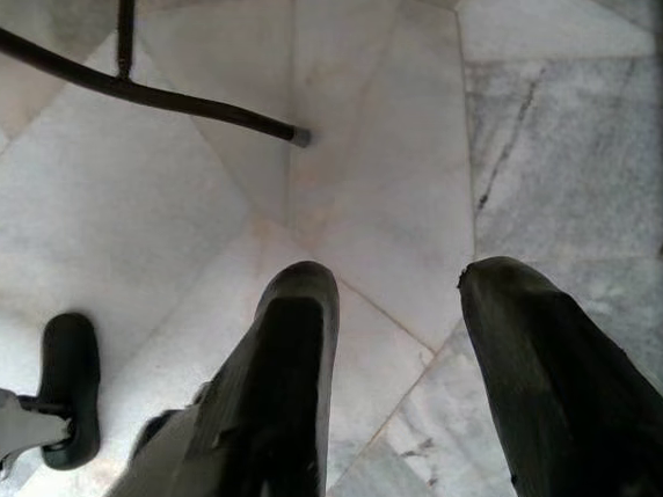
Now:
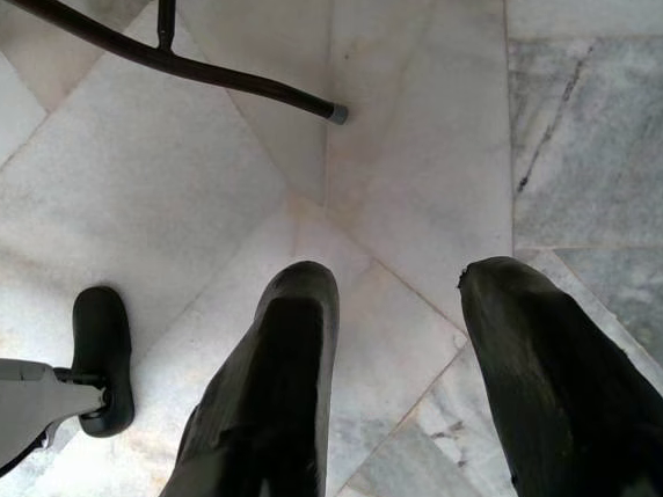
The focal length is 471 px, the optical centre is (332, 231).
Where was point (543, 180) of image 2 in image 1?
[502, 197]
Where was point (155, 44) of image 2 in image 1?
[115, 73]
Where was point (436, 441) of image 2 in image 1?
[406, 460]
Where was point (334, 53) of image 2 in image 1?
[296, 78]
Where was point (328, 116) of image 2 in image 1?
[291, 139]
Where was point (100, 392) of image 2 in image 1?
[65, 422]
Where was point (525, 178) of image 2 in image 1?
[485, 196]
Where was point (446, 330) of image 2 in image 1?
[413, 348]
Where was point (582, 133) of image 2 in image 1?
[538, 151]
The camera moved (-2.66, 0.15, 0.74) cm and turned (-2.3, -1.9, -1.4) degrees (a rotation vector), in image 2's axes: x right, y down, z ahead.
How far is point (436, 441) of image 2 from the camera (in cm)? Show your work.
Same point in image 1: (406, 460)
Lens distortion: small
With the camera's turn undone = (406, 460) rotated by (2.3, 1.9, 1.4) degrees = (415, 440)
Parallax in x = 415 - 436 = -21 px
Pixels from centre = 415 - 332 = 83 px
Depth = (focal length * move right - pixels from centre * move ahead) / parallax = (471 * (-2.66) - 83 * 0.74) / (-21) = (-1252.86 - 61.42) / (-21) = -1314.28 / (-21) = 62.6 cm
